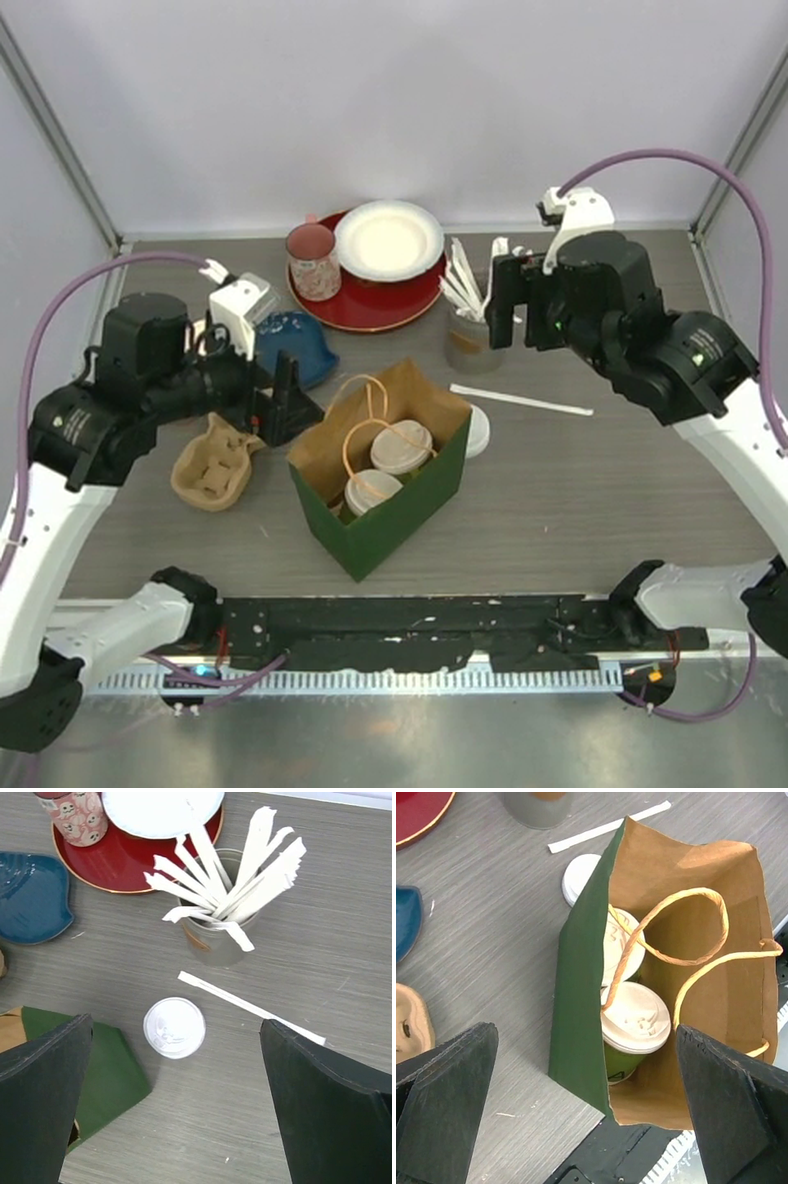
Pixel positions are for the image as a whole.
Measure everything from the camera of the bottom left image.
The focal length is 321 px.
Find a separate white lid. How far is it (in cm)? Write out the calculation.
Position in the image: (174, 1027)
Endpoints: (153, 1005), (197, 1049)
Size in the image = √((197 − 153)² + (1049 − 1005)²) = 62 px
True size ≈ 9.3 cm
Depth = focal length × true size / size in the image = 321 × 9.3 / 62 = 48.2 cm
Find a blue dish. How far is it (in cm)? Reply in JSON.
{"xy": [24, 898], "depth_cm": 55.7}
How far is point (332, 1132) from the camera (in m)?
0.08
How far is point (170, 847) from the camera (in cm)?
55.5
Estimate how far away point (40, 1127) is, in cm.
9.7
